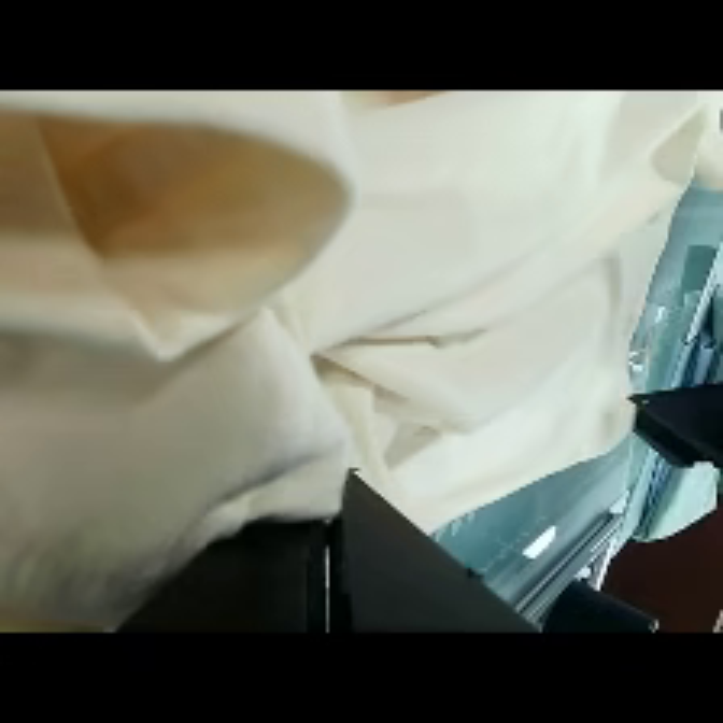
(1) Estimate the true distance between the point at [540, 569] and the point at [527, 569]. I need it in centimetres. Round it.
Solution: 4 cm
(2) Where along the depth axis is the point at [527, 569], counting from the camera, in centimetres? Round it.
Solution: 58 cm
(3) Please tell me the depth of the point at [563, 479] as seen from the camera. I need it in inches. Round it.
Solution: 23 in
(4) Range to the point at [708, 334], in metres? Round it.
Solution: 0.87 m
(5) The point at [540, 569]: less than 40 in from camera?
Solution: Yes
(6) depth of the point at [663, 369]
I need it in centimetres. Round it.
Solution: 74 cm
